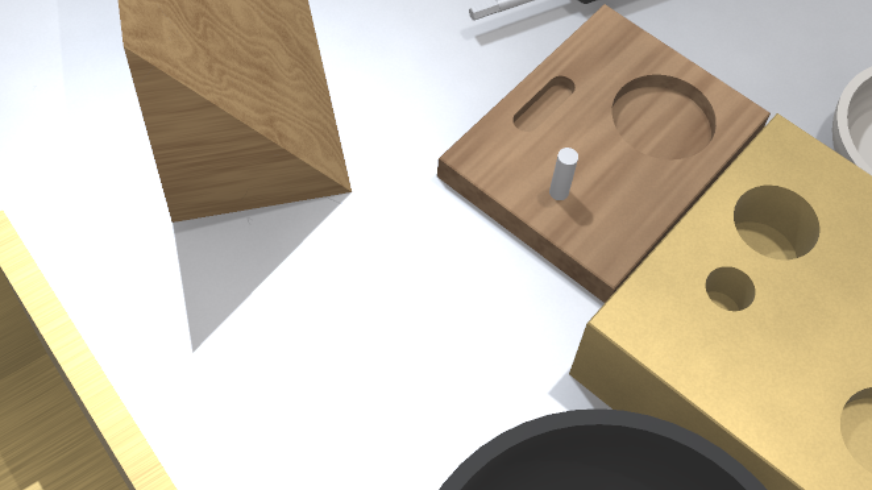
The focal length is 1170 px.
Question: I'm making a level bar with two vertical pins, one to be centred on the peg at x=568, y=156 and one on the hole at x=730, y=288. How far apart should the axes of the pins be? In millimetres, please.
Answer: approximately 63mm

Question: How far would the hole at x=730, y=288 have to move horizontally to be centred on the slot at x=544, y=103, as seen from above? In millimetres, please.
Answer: approximately 93mm

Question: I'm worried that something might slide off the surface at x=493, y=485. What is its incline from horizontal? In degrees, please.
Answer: approximately 70°

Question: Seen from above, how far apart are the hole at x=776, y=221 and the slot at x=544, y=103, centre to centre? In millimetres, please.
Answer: approximately 86mm

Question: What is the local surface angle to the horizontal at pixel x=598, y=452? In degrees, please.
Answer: approximately 70°

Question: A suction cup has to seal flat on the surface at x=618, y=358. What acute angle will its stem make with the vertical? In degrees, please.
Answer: approximately 90°

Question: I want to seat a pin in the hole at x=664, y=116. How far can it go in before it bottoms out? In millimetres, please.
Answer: approximately 7mm

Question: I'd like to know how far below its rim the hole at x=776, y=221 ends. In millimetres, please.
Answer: approximately 21mm

